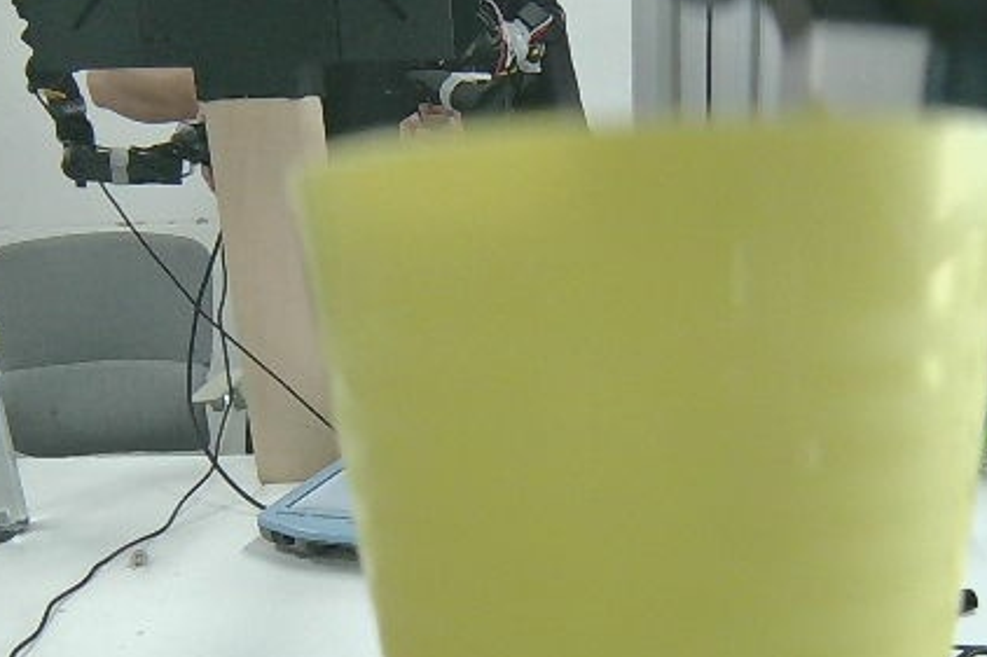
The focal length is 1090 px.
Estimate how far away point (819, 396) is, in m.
0.134
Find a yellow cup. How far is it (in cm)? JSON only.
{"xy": [663, 377], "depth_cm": 13.0}
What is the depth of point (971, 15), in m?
0.164
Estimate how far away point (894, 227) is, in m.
0.131
